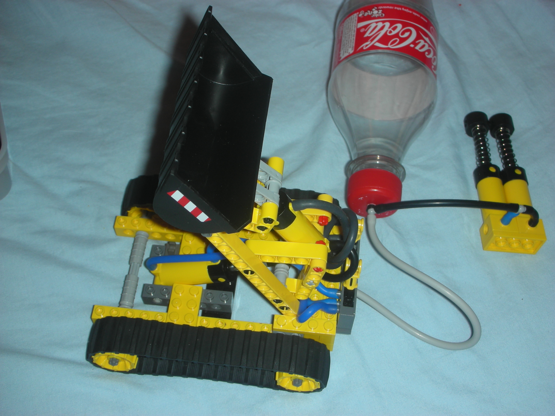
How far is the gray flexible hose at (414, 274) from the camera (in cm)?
46.3
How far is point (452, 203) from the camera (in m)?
0.472
